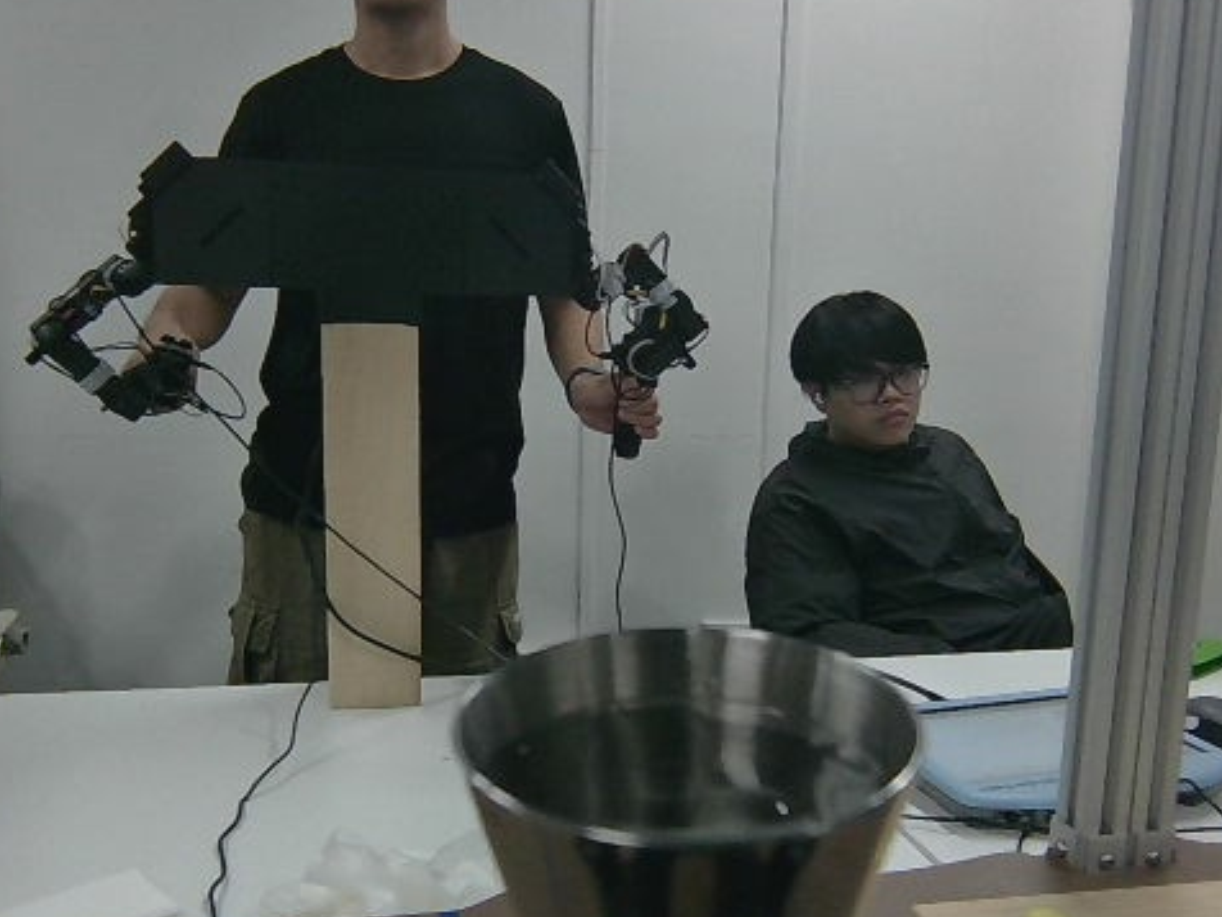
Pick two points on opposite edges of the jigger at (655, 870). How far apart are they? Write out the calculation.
Actual span ≈ 6.1 cm
Edge pixels: (501, 870), (871, 870)
Apparent span = 871 - 501 = 370 px
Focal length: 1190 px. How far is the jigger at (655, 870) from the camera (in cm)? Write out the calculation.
Depth = focal length * actual span / apparent span = 1190 * 6.1 / 370 = 19.6 cm
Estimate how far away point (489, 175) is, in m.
1.16
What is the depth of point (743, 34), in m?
2.52
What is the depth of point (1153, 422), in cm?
65.0
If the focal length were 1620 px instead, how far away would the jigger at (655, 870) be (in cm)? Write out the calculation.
Depth = focal length * actual span / apparent span = 1620 * 6.1 / 370 = 26.7 cm
